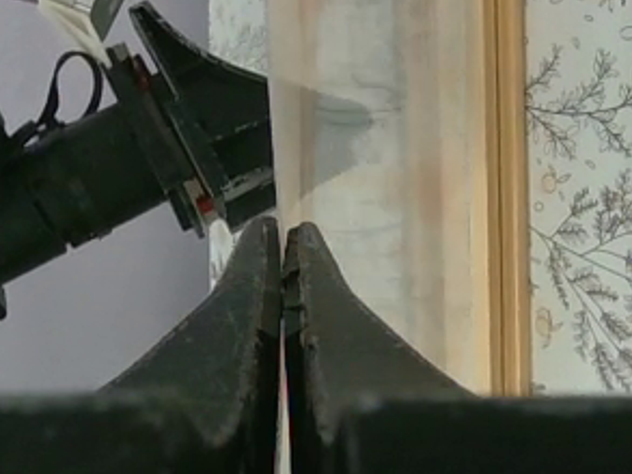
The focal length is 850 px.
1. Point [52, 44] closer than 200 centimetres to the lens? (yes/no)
Yes
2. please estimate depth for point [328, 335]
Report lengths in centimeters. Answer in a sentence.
From the viewpoint of this photo, point [328, 335] is 9.5 centimetres away.
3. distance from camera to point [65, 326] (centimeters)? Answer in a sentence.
The scene depth at point [65, 326] is 82.8 centimetres.
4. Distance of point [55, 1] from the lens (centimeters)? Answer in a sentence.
From the lens, point [55, 1] is about 40.4 centimetres away.
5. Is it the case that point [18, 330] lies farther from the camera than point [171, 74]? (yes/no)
Yes
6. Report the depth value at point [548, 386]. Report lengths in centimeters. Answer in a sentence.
The image puts point [548, 386] at a depth of 41.7 centimetres.
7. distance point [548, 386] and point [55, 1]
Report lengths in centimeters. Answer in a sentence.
Going straight from point [548, 386] to point [55, 1] covers 30.5 centimetres.
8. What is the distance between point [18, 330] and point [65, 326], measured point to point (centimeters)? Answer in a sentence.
The distance from point [18, 330] to point [65, 326] is 4.5 centimetres.
